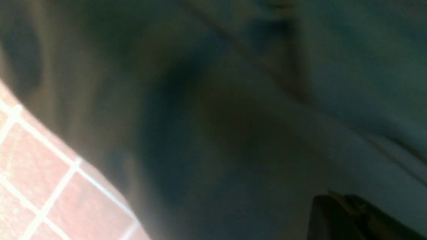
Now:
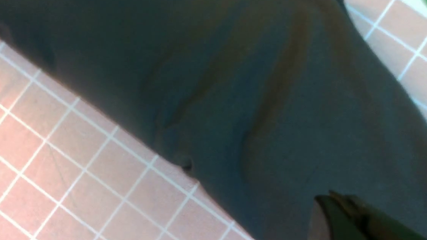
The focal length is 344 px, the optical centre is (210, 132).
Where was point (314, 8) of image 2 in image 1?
out of view
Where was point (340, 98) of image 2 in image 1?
out of view
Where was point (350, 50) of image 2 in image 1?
out of view
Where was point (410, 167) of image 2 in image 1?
out of view
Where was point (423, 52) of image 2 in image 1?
out of view
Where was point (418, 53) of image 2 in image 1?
out of view
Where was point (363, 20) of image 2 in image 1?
out of view
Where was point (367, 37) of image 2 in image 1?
out of view
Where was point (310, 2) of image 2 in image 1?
out of view
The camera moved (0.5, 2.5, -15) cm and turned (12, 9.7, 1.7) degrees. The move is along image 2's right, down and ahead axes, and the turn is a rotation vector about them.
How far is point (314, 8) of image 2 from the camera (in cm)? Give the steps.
Match in image 1: out of view, so can't triangulate
Depth ≈ 31.7 cm
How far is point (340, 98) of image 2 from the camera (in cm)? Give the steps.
Match in image 1: out of view, so can't triangulate
Depth ≈ 31.6 cm
